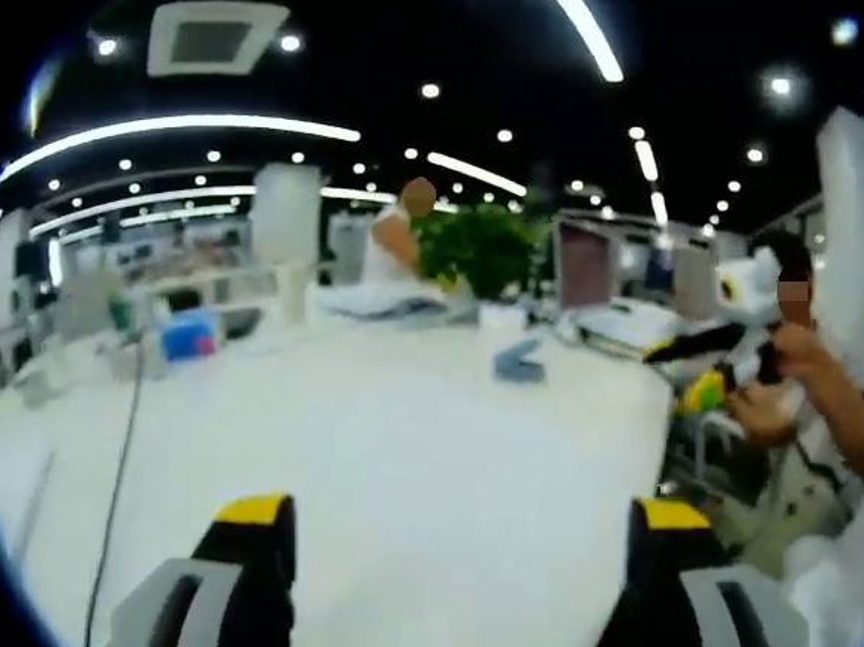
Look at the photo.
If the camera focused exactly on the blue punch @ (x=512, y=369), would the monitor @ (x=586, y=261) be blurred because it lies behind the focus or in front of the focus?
Behind the focus
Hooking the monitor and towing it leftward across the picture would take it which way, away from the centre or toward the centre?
Toward the centre
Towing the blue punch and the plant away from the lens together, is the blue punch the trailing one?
Yes
